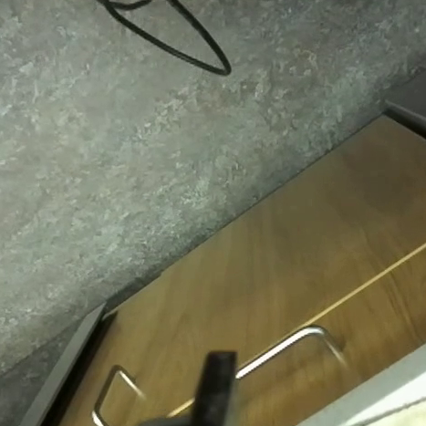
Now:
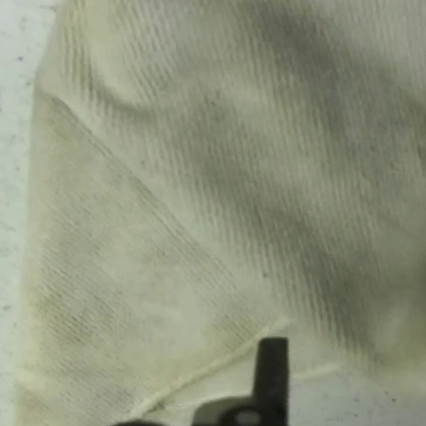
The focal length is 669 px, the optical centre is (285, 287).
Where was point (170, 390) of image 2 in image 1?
out of view
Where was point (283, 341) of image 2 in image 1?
on the gripper
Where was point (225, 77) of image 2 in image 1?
out of view
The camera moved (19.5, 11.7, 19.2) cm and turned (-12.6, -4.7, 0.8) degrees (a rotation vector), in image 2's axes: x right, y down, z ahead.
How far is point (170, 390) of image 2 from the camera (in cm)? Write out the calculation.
In image 1: out of view, so can't triangulate
Depth by eye ≈ 25.7 cm
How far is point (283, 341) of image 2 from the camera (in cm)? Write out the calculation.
In image 1: it moves with the camera, so can't triangulate
Depth by eye ≈ 15.7 cm
